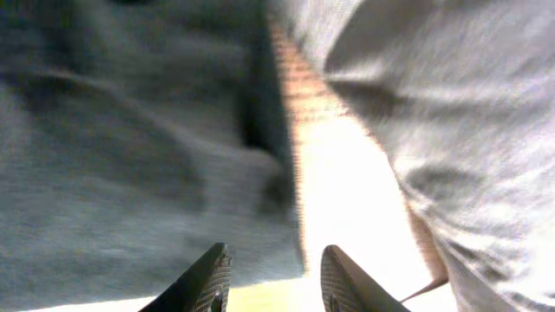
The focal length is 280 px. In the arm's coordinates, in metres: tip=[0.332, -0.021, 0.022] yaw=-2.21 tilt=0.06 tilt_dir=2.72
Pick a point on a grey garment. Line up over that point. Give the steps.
Grey garment: at (436, 65)
Going straight down, the gripper lands at: (274, 200)
Offset right in the picture: about 0.032 m
Offset up in the picture: about 0.065 m
Picture right, in the arm's axes = (cos(yaw), sin(yaw)) = (cos(-2.21), sin(-2.21)) = (-0.597, -0.803)
Picture up, in the arm's axes = (-sin(yaw), cos(yaw)) = (0.803, -0.597)
Move = offset right * picture right + offset up * picture up = 0.032 * (-0.597, -0.803) + 0.065 * (0.803, -0.597) = (0.033, -0.065) m
New position = tip + move = (0.332, -0.021) + (0.033, -0.065) = (0.365, -0.086) m
Length of the move = sqrt(0.033^2 + (-0.065)^2) = 0.073 m
Lined up before moving (within 0.02 m)? 0.073 >= 0.02, so no
